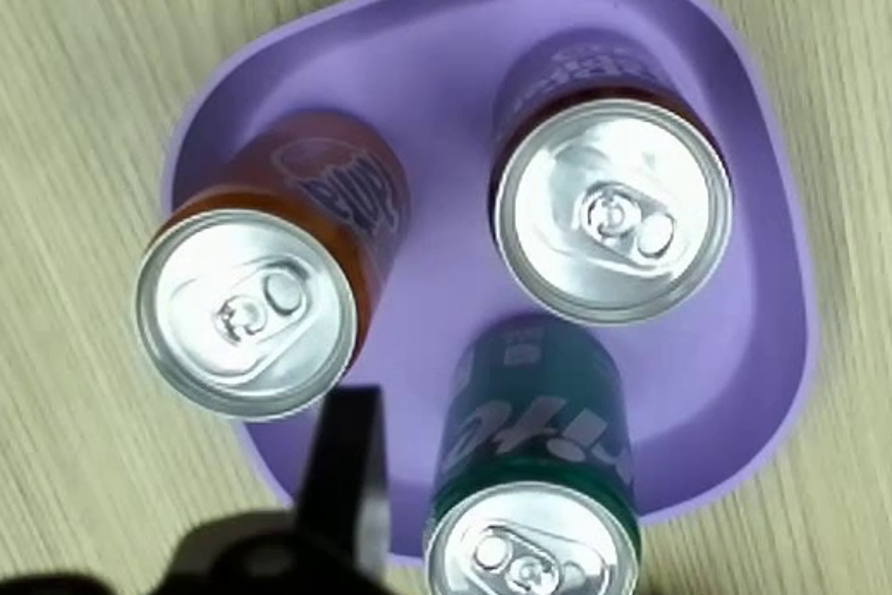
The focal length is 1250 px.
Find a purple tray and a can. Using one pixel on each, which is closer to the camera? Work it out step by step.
Purple tray: at (403, 54), depth ≈ 38.1 cm
Can: at (265, 263), depth ≈ 29.3 cm
Depths: 29.3 < 38.1
Closer to the camera: can
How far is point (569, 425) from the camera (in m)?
0.34
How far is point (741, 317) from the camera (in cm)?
40.6
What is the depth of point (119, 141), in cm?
39.6
